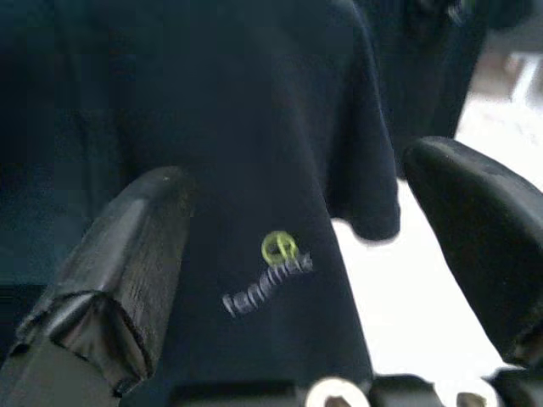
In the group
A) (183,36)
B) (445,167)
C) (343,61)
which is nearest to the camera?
(445,167)

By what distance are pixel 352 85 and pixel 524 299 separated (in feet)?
0.55

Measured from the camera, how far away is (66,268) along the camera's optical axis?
0.201 feet

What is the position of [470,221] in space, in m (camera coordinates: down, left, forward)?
(0.005, -0.044, 0.075)

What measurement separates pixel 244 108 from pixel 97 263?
0.12 metres

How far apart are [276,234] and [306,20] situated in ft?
0.40

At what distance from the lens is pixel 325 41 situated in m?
0.18

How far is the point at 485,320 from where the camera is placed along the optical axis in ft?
0.23

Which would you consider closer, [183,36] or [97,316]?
[97,316]

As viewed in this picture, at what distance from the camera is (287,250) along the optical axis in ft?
0.72

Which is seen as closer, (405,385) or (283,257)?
(405,385)

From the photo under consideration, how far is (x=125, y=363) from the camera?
0.208ft

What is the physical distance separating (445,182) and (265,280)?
0.520ft

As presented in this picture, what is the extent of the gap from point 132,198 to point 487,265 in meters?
0.08

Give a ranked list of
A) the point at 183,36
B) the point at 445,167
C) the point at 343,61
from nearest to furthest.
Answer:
the point at 445,167
the point at 183,36
the point at 343,61

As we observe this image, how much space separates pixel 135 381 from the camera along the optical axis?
6.7 centimetres

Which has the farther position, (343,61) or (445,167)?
(343,61)

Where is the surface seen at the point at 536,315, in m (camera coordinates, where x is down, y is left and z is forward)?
(0.021, -0.047, 0.060)

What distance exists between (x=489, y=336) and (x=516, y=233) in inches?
0.91

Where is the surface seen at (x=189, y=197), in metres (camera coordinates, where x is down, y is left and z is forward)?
(0.000, 0.024, 0.101)

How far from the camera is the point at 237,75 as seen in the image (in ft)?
0.53

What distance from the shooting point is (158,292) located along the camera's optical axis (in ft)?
0.23

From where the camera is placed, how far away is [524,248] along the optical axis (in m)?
0.06
